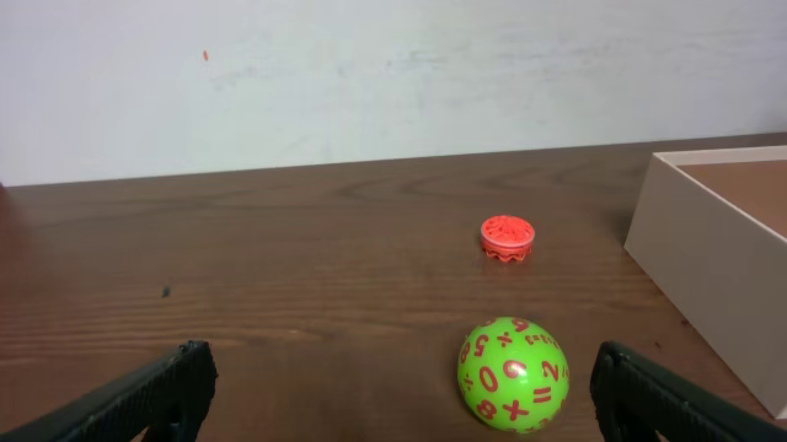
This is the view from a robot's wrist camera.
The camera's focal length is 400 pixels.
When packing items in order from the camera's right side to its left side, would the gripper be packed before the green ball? No
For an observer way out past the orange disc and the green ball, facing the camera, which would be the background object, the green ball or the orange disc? The green ball
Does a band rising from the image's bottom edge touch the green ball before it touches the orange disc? Yes
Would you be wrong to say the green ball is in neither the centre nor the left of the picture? No
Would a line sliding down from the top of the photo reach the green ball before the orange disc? No
